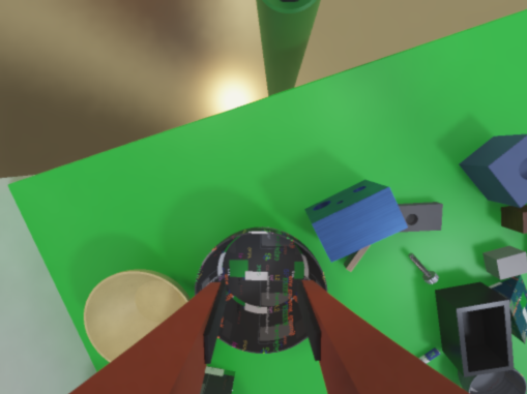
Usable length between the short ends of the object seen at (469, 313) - 0.094 meters
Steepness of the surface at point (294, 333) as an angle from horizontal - 83 degrees
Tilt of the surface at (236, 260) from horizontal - 0 degrees
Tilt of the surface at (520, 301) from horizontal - 38 degrees
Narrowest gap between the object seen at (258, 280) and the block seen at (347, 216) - 0.013 meters
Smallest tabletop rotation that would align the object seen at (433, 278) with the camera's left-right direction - 47 degrees
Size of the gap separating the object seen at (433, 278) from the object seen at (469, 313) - 0.024 meters
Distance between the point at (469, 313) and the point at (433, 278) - 0.092 meters
